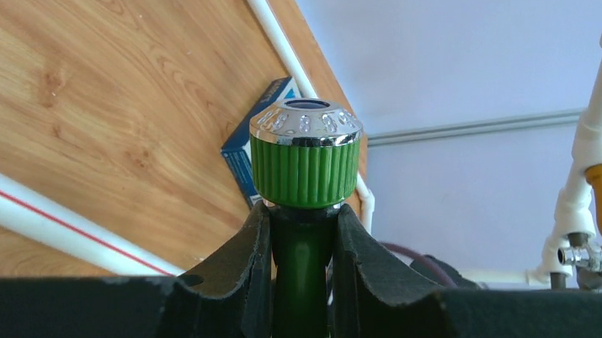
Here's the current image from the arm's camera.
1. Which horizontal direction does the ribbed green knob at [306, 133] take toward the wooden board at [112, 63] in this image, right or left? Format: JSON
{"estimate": "left"}
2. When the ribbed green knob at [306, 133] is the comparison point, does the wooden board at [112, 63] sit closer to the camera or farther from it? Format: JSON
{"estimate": "farther"}
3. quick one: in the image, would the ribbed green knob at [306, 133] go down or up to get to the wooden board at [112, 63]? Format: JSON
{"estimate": "up"}
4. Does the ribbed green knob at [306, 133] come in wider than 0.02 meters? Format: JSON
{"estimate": true}
